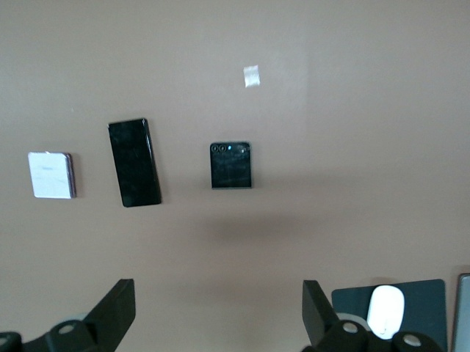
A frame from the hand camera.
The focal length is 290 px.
Longest visible extent of the long black phone near (129,136)?
a: 13.3 inches
b: 9.0 inches
c: 19.8 inches
d: 6.1 inches
d
Tell me the distance from the viewpoint to the long black phone near (129,136).
a: 12.3 inches
b: 7.6 inches
c: 4.7 inches
d: 19.9 inches
d
